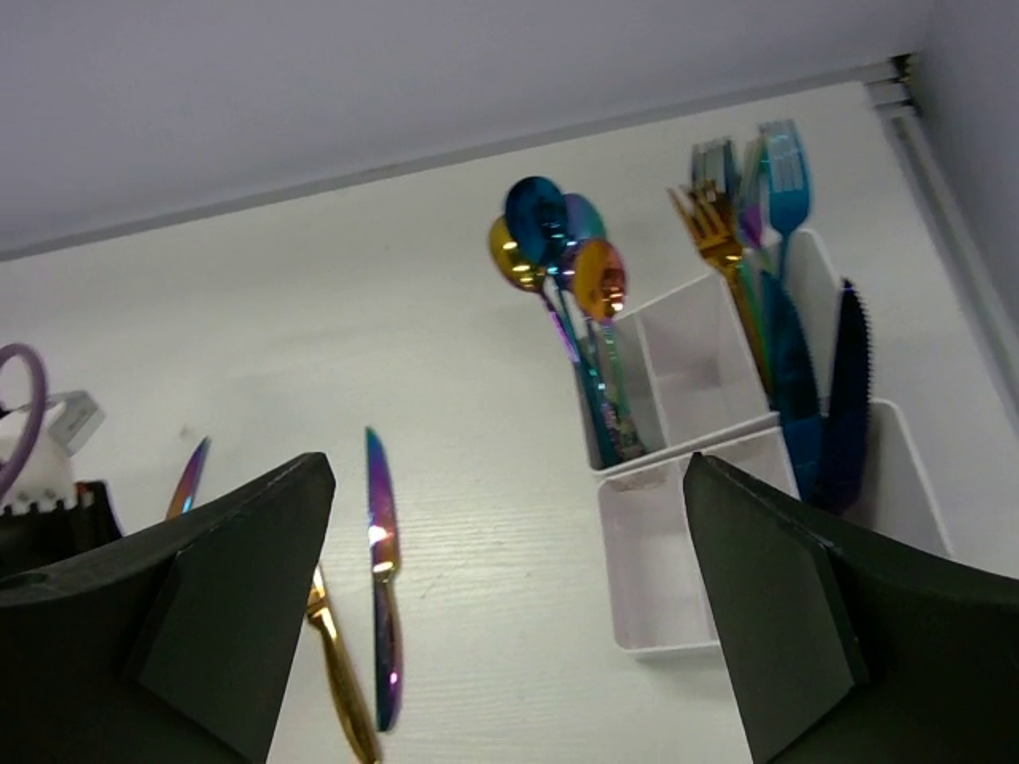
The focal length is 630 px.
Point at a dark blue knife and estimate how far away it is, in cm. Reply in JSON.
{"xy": [793, 385], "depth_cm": 29.6}
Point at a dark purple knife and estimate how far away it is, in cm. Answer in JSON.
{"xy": [384, 540], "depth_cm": 45.2}
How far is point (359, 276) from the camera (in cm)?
57.8
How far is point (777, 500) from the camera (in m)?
0.11
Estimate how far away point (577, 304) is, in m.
0.38
